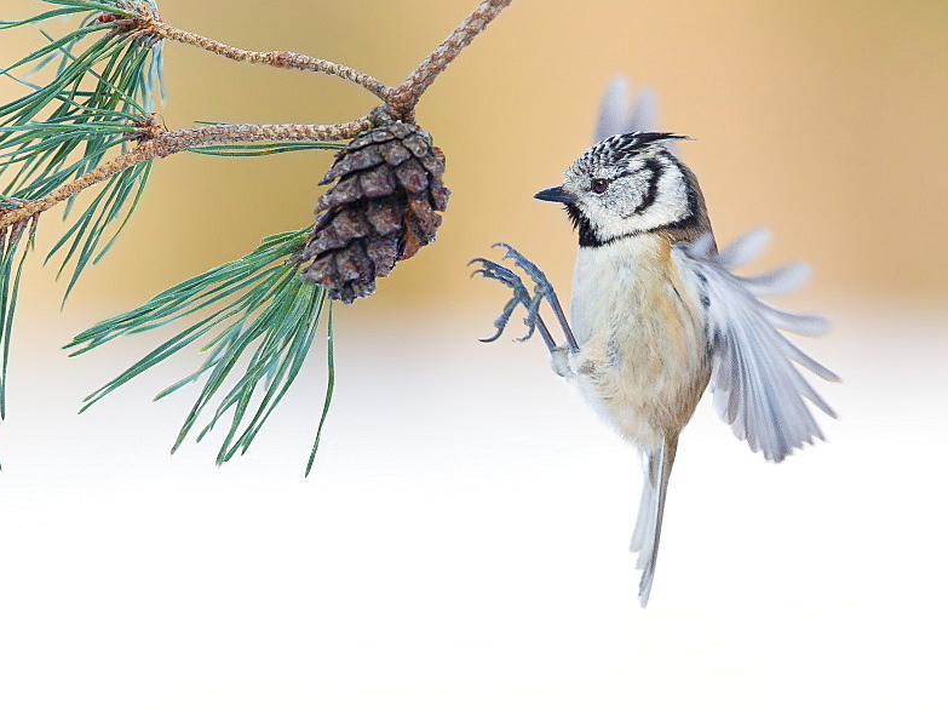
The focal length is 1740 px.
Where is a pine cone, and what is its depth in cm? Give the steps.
Position in the image: (374, 208)
Endpoints: (328, 288), (423, 131)
Span in the image = √((423 − 328)² + (288 − 131)²) = 184 px
Actual span ≈ 3.9 cm
Distance = focal length × actual span ÷ span in the image = 1740 × 3.9 ÷ 184 = 36.9 cm
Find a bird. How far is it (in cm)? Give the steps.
Position in the image: (664, 310)
Endpoints: (602, 103), (769, 459)
Span in the image = √((769 − 602)² + (459 − 103)²) = 393 px
Actual span ≈ 9.8 cm
Distance = focal length × actual span ÷ span in the image = 1740 × 9.8 ÷ 393 = 43.4 cm
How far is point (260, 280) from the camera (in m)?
0.390
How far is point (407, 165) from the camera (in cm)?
36.5
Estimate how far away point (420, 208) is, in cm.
36.8
